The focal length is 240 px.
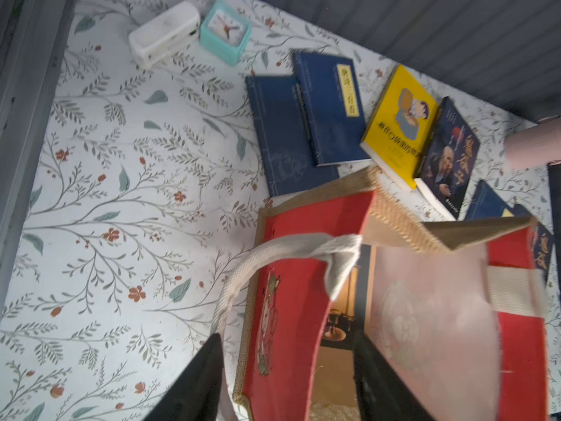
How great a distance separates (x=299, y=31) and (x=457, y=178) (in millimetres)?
431

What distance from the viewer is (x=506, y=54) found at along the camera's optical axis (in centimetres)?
47.7

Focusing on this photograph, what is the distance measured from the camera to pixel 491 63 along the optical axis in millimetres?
501

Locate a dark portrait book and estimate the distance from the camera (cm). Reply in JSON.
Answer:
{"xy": [448, 153], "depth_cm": 49.0}

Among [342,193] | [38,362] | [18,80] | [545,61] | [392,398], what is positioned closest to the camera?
[392,398]

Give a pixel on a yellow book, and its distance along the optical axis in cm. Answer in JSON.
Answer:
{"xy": [399, 124], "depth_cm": 46.2}

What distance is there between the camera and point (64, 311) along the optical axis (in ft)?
0.908

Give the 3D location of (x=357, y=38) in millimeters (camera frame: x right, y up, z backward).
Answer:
(160, 333, -483)

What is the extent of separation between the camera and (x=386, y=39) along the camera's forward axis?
478 millimetres

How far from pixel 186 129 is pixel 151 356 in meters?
0.285

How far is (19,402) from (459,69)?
0.888 m

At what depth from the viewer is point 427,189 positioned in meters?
0.457

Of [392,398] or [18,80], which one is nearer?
[392,398]

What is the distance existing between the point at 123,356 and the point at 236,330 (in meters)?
0.136

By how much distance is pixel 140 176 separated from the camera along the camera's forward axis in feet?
1.043

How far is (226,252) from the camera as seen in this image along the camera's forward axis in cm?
34.3

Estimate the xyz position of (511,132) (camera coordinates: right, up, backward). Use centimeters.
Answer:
(62.1, 19.6, -61.7)

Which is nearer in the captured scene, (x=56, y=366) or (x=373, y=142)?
(x=56, y=366)

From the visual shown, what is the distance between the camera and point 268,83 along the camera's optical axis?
0.387m
